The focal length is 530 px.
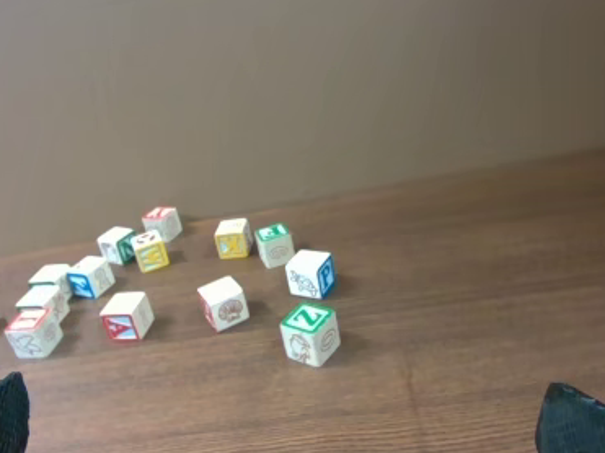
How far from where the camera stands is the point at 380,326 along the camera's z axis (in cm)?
40.7

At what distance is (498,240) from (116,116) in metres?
0.419

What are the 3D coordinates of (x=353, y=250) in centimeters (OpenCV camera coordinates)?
(4.8, 2.3, 51.4)

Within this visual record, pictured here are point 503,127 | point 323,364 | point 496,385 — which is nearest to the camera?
point 496,385

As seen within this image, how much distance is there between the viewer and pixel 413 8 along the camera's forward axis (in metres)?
0.547

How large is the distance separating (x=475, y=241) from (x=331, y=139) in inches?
8.09

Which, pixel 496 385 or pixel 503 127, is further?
pixel 503 127

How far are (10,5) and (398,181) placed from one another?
1.518ft

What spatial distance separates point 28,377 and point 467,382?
1.102 feet

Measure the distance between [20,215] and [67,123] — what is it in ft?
0.456

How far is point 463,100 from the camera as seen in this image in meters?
0.594

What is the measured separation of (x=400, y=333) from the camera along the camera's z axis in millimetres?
395

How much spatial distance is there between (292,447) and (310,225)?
28.9cm

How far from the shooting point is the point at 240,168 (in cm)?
61.7

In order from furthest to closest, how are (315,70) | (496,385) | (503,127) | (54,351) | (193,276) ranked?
(503,127) → (315,70) → (193,276) → (54,351) → (496,385)

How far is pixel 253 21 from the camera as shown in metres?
0.544

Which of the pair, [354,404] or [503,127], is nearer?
[354,404]

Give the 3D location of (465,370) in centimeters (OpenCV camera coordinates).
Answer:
(10.6, 9.4, 35.2)

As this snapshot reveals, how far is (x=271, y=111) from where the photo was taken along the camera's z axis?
0.589 m

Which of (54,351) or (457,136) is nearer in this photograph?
(54,351)

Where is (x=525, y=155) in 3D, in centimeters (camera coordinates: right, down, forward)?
(26.3, -8.4, 62.9)

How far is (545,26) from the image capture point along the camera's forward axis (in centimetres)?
56.3

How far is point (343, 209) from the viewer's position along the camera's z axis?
1.967 feet
